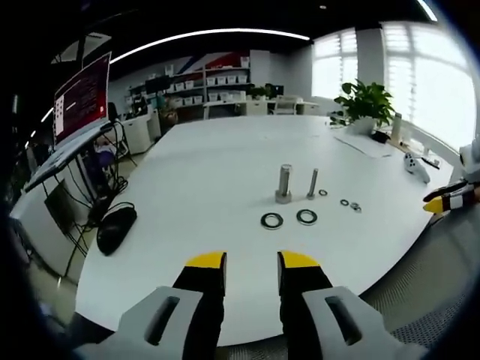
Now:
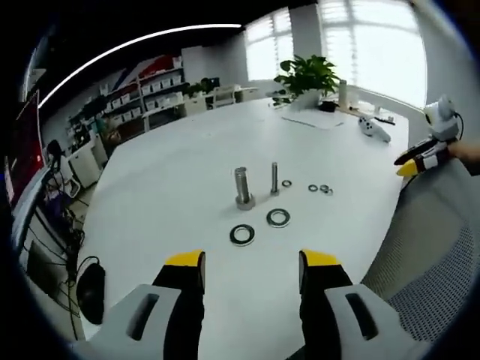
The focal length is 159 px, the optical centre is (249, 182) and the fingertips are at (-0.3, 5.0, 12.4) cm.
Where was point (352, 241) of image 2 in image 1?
[364, 257]
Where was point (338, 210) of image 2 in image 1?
[362, 227]
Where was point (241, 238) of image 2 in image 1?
[270, 224]
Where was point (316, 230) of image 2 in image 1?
[336, 237]
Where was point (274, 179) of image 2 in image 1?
[312, 183]
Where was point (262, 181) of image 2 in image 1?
[302, 184]
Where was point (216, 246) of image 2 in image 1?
[245, 225]
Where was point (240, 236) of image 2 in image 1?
[270, 222]
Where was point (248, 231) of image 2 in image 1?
[277, 219]
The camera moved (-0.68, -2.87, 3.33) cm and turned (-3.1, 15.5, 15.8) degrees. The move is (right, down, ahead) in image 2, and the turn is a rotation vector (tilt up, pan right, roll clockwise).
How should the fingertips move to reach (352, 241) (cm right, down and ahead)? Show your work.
Match in image 1: (364, 257)
Lens distortion: too large to triangulate
Depth by eye ≈ 18.0 cm
Right of the camera ≈ 14.7 cm
Down from the camera ≈ 8.4 cm
From the fingertips = (right, down, depth) − fingertips = (14.7, 8.4, 18.0) − (-0.3, 5.0, 12.4) = (15.0, 3.4, 5.6) cm
If I closed now, would that point be between the fingertips? no
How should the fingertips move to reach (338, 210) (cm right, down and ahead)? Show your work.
Match in image 1: (362, 227)
Lens distortion: too large to triangulate
Depth by eye ≈ 22.9 cm
Right of the camera ≈ 14.7 cm
Down from the camera ≈ 4.5 cm
From the fingertips = (right, down, depth) − fingertips = (14.7, 4.5, 22.9) − (-0.3, 5.0, 12.4) = (15.0, -0.5, 10.5) cm
If I closed now, would that point be between the fingertips? no
